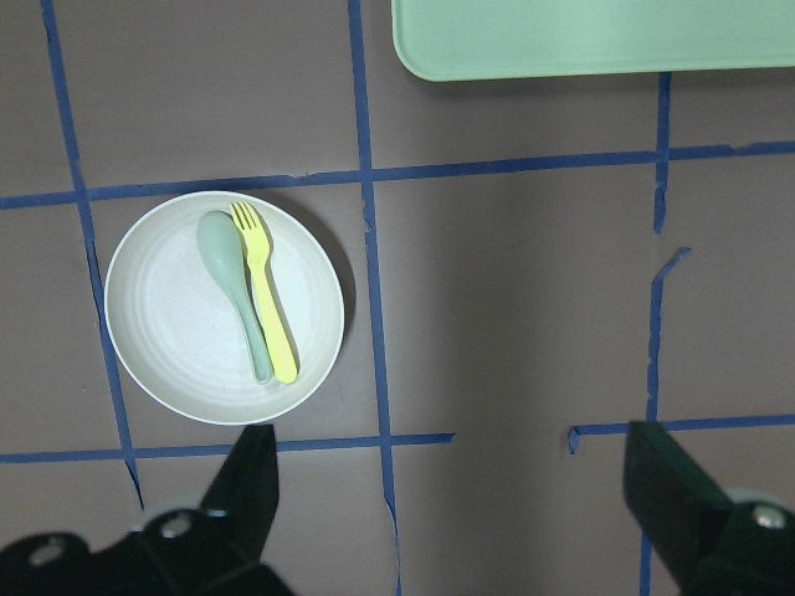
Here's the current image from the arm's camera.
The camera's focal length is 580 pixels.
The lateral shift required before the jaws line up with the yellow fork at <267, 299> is 0.14 m left.
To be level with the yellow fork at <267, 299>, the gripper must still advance 0.33 m.
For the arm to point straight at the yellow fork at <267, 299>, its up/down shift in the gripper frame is 0.03 m down.
